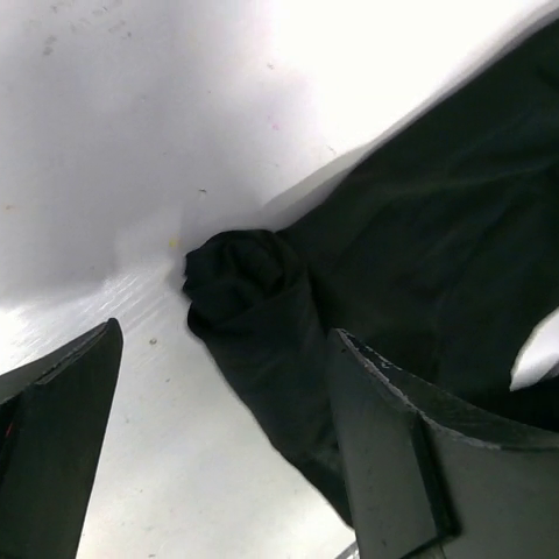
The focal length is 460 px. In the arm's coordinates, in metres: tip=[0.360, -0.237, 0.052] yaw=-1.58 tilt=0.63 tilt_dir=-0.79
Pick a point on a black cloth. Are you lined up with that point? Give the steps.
Black cloth: pixel (472, 224)
Going straight down, the gripper lands at: (184, 291)
Gap right in the image ≈ 0.156 m
Gap up in the image ≈ 0.007 m
Image right, in the arm's axes = (cos(yaw), sin(yaw)) = (cos(-1.58), sin(-1.58)) = (-0.009, -1.000)
Image up, in the arm's axes = (-sin(yaw), cos(yaw)) = (1.000, -0.009)
Move = gap right × image right + gap up × image up = 0.156 × (-0.009, -1.000) + 0.007 × (1.000, -0.009) = (0.006, -0.156) m
Goal = tip + move = (0.360, -0.237) + (0.006, -0.156) = (0.366, -0.393) m
Distance to move = √(0.006² + (-0.156)²) = 0.156 m
Lined up (within 0.02 m)? 0.156 ≥ 0.02, so no
